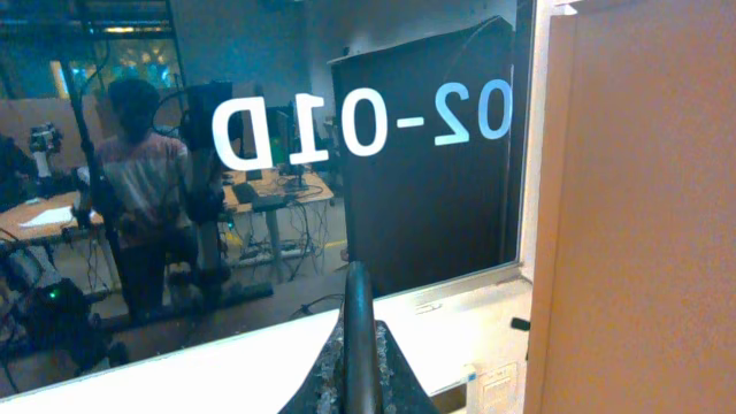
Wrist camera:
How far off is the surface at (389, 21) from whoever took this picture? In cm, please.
around 46.6 cm
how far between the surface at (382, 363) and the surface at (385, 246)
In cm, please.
around 49.5 cm
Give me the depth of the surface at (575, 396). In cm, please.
around 58.5 cm
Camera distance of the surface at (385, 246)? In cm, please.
around 56.2 cm
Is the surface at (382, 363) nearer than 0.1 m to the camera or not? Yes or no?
yes
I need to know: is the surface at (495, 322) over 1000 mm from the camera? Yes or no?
no
